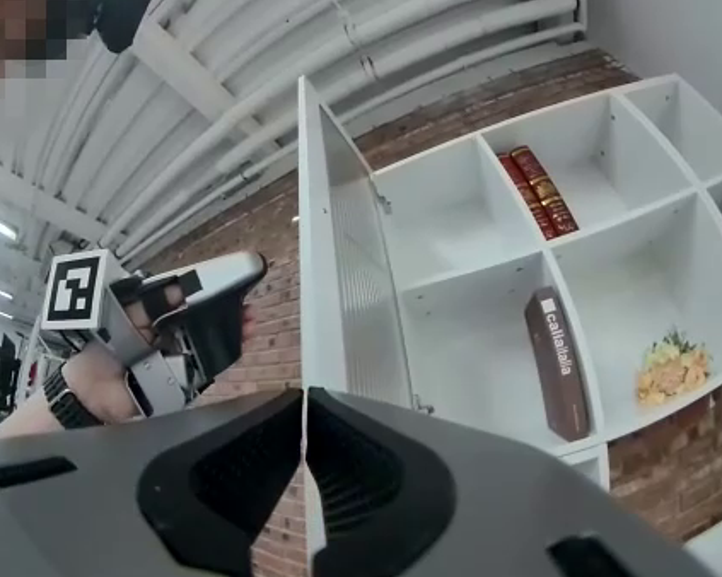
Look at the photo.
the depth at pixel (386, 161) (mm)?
1021 millimetres
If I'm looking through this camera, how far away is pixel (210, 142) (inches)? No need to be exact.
39 inches
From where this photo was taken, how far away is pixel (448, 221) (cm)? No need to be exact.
74 centimetres
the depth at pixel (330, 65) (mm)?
868 millimetres
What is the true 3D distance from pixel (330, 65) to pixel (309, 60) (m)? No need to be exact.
0.15 metres
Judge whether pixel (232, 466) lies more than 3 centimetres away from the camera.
Yes
